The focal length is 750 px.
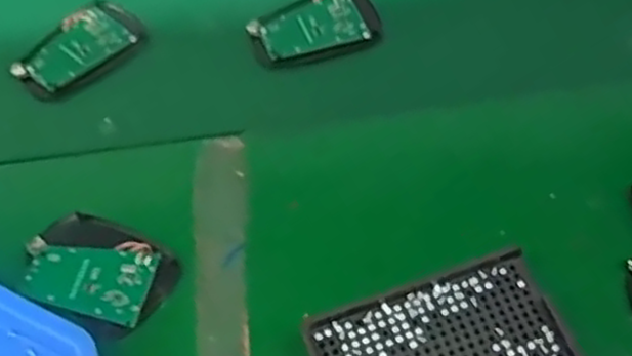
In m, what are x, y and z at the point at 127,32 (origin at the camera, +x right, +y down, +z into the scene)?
(-0.145, -0.112, 0.602)

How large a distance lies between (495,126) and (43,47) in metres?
0.35

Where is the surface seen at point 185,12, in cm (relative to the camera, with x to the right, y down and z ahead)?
(-10.3, -13.1, 61.8)

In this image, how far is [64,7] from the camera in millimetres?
628

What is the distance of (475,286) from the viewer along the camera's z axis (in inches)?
17.02

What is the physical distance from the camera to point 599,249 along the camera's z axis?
46.2 cm

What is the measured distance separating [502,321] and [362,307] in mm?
81

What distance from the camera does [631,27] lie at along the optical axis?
56.6cm

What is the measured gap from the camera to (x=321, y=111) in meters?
0.55

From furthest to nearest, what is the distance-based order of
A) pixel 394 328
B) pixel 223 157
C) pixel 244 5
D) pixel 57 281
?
pixel 244 5, pixel 223 157, pixel 57 281, pixel 394 328

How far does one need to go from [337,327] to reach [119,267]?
14.7 cm

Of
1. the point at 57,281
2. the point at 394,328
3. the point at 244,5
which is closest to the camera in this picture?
the point at 394,328

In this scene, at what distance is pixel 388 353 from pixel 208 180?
0.18 metres

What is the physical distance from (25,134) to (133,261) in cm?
15.7

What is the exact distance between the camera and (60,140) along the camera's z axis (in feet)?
1.84

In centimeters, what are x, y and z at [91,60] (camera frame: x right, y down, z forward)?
(-17.0, -8.9, 59.0)

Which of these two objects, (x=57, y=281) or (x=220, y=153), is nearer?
(x=57, y=281)

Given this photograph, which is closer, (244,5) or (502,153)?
(502,153)

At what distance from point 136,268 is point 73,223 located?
0.186ft

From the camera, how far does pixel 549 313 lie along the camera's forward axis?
1.359 feet

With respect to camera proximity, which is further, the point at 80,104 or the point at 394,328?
the point at 80,104

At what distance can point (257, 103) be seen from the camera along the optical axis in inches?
21.62

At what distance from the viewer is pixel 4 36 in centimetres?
61.9
